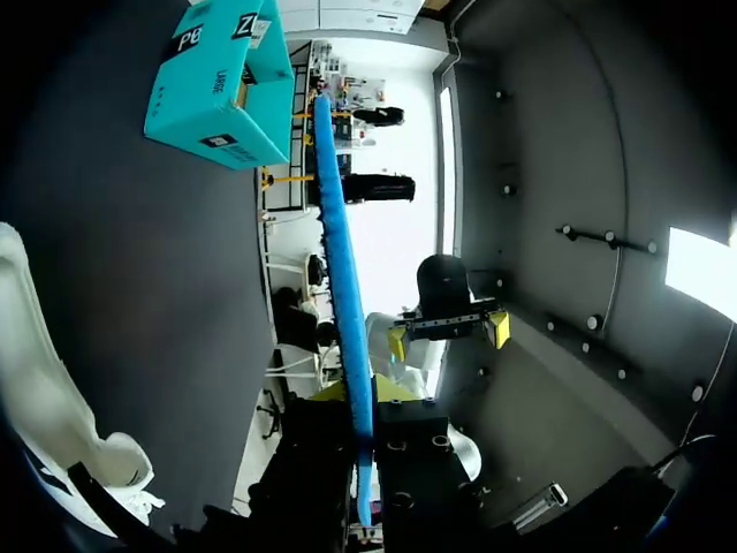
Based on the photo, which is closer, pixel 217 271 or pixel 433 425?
pixel 433 425

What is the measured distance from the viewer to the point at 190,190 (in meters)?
0.344

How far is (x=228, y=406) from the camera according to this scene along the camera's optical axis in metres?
0.454

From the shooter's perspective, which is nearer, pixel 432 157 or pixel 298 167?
pixel 298 167

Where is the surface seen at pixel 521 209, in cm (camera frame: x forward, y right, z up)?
(251.4, 194.6, 92.6)

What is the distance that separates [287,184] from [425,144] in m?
1.947

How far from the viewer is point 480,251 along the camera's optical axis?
3068 millimetres

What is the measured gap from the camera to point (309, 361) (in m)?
3.326

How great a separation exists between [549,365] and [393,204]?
2.646 m

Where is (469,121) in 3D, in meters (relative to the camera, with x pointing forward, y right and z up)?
(2.574, 1.407, 2.202)

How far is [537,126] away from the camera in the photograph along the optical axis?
1.878m

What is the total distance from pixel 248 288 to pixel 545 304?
9.303ft

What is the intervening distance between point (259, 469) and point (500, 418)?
3373 mm

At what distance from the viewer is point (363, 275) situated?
127.55 inches

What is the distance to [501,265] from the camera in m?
3.009

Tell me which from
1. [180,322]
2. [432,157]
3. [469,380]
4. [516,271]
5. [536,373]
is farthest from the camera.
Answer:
[469,380]

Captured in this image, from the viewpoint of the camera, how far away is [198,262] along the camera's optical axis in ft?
1.305

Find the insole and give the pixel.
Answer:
(344, 288)
